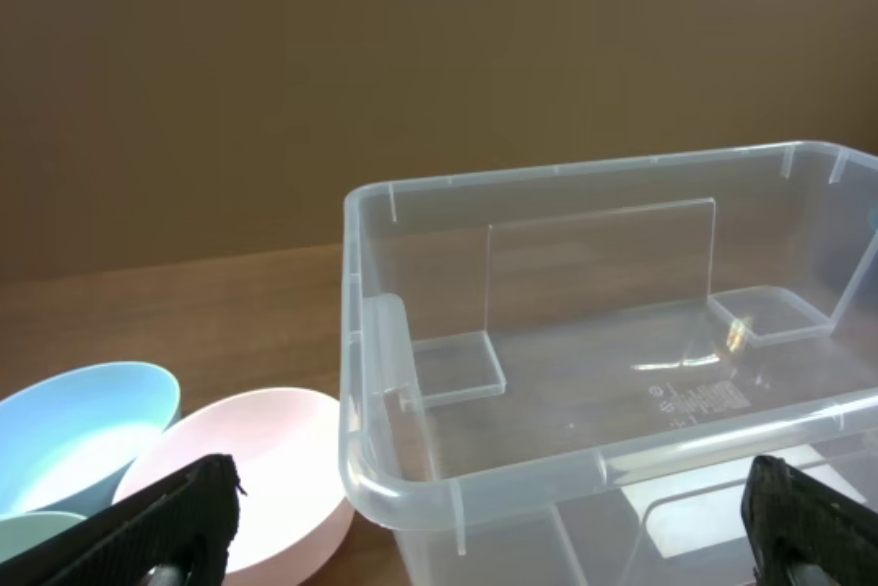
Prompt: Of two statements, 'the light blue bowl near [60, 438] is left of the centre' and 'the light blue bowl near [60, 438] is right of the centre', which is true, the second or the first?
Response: the first

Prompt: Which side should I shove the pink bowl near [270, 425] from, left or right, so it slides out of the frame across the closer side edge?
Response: right

